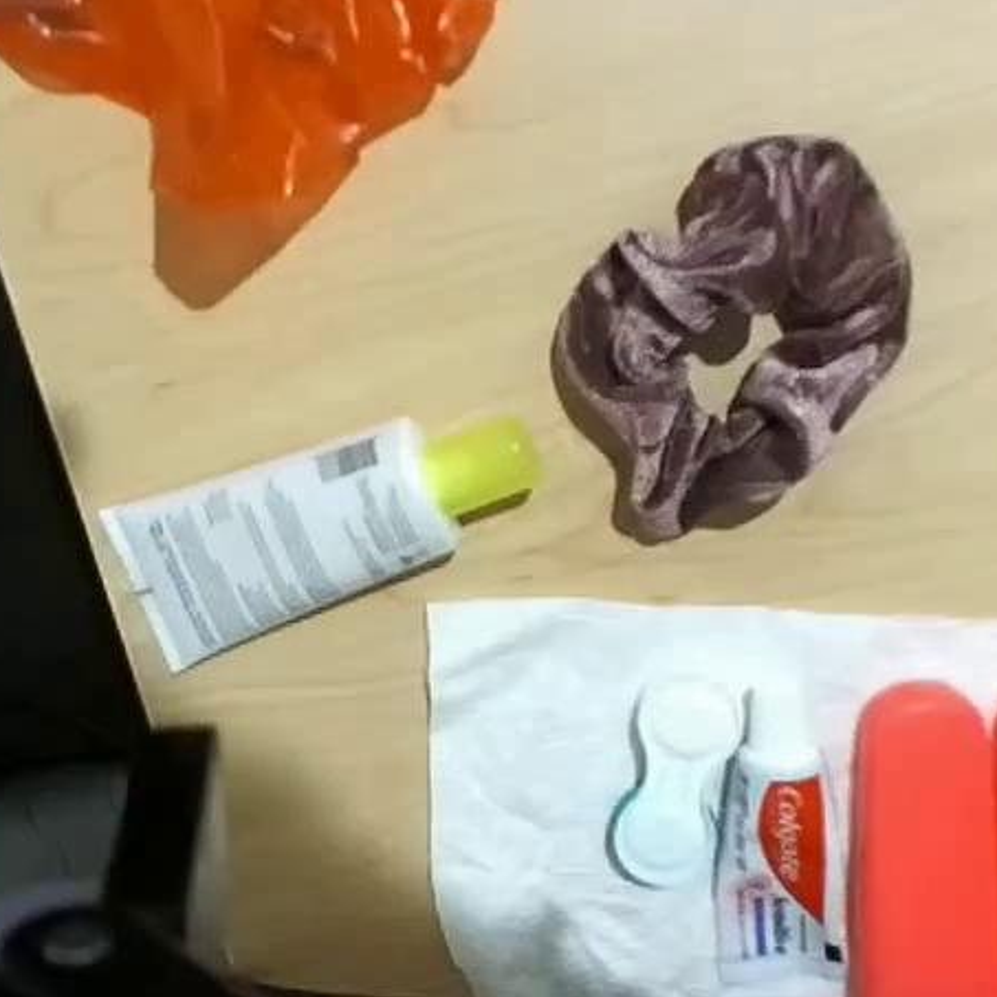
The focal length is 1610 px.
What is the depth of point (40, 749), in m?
1.118
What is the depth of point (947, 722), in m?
0.455
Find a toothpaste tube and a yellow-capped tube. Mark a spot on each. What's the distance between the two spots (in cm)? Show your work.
Toothpaste tube: pixel (782, 861), depth: about 47.8 cm
Yellow-capped tube: pixel (313, 529), depth: about 45.2 cm
Gap across the image: about 16.8 cm
Depth gap = 47.8 - 45.2 = 2.6 cm
Total distance = sqrt(gap across the image^2 + depth gap^2) = sqrt(16.8^2 + 2.6^2) = 17.0 cm
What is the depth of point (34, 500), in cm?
102.2
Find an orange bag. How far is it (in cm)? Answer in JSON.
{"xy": [249, 16], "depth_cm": 40.3}
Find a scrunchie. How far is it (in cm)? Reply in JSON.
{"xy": [744, 333], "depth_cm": 44.7}
